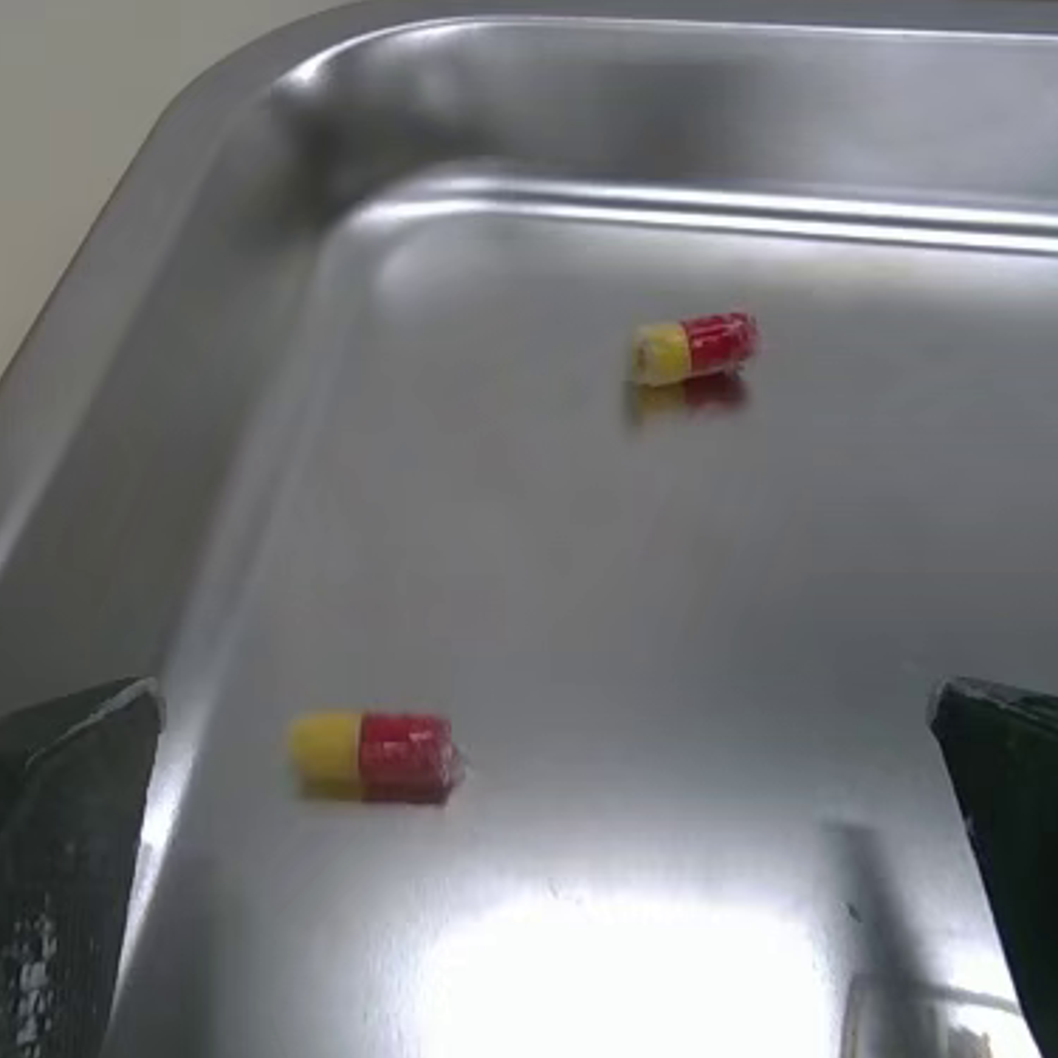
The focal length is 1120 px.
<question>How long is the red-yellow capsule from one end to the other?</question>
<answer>1.9 cm</answer>
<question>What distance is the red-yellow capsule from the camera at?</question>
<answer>12.2 cm</answer>
